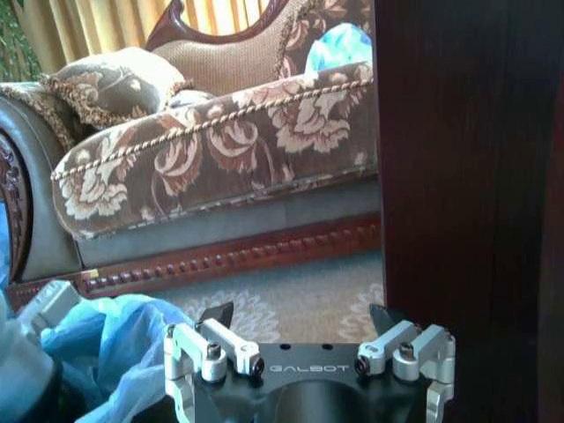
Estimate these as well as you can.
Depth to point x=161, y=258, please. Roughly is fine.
90 centimeters.
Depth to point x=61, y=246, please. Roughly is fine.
89 centimeters.
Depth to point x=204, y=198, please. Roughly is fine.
76 centimeters.
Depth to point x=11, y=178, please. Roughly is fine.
83 centimeters.
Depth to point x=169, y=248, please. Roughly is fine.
90 centimeters.
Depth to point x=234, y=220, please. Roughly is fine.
87 centimeters.
